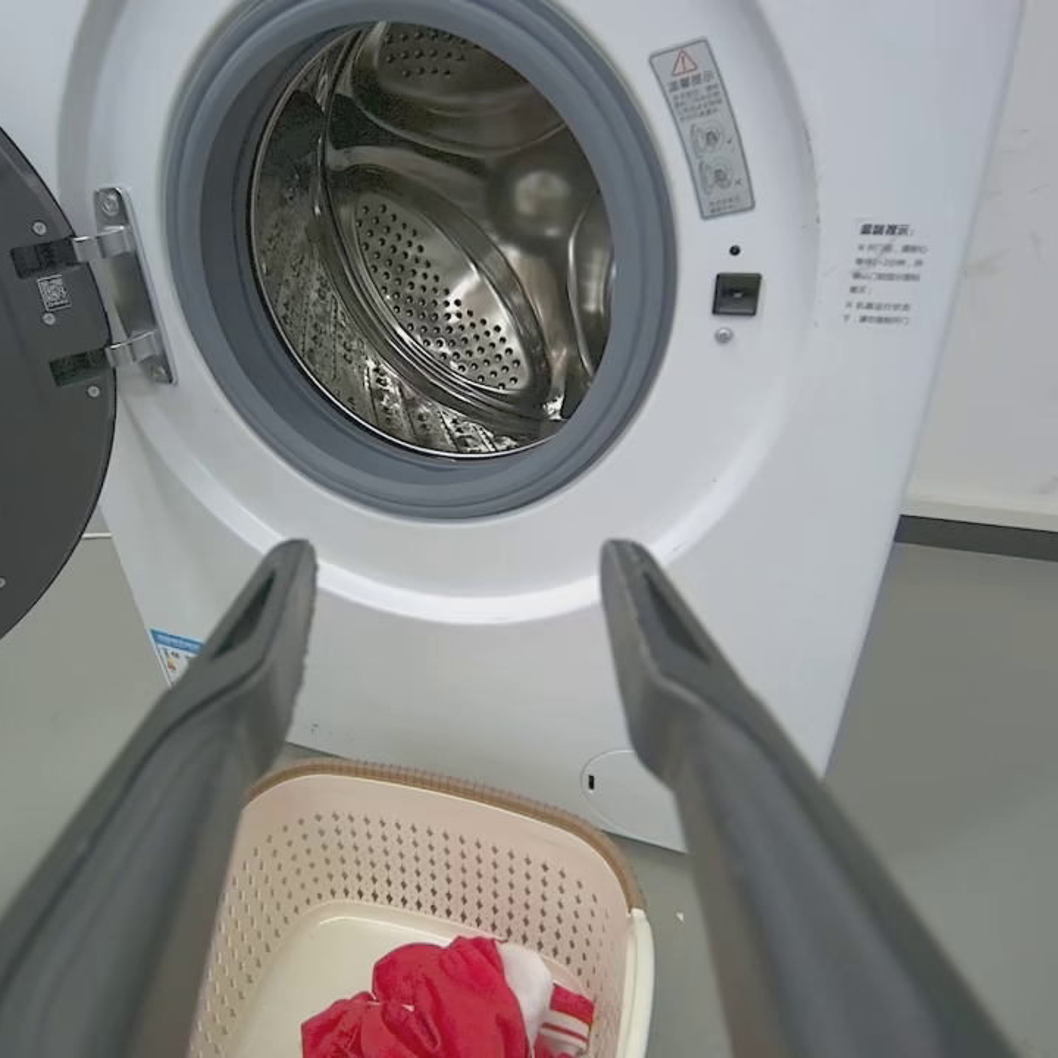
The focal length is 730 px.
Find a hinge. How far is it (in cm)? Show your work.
Location: (106, 252)
Edge pixels: (92, 196), (137, 367)
Size in pixels = sqrt((137 - 92)^2 + (367 - 196)^2) = 177 px
True size: about 12.0 cm
Distance = focal length * true size / size in pixels = 730 * 12.0 / 177 = 49.5 cm
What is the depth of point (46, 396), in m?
0.497
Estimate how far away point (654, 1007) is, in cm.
53.0
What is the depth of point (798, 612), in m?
0.446
